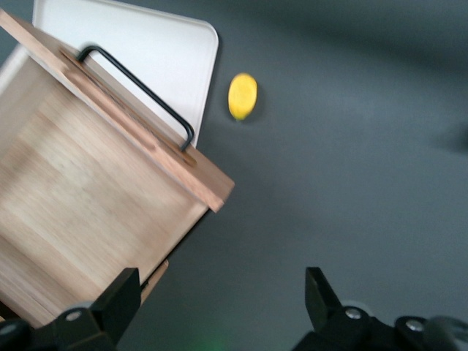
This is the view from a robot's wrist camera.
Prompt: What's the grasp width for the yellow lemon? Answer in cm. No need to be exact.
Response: Somewhere near 5 centimetres.

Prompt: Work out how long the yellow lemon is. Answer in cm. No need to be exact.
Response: I'd say 9 centimetres.

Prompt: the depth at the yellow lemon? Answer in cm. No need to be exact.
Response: Around 53 centimetres.

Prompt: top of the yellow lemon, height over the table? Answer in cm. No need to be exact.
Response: It reaches 4 centimetres.

